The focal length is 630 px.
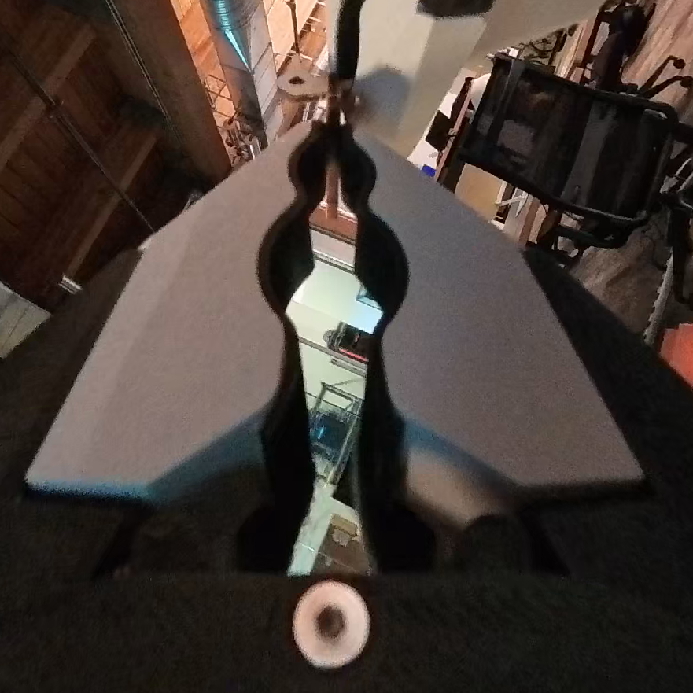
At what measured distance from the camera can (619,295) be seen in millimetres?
3353

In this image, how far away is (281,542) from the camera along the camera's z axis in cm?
24.6

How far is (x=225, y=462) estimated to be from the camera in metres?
0.07

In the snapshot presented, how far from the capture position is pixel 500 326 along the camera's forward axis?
0.09m

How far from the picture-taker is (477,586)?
59 mm

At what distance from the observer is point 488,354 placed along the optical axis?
8.2cm

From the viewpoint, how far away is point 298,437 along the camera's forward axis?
0.275 ft
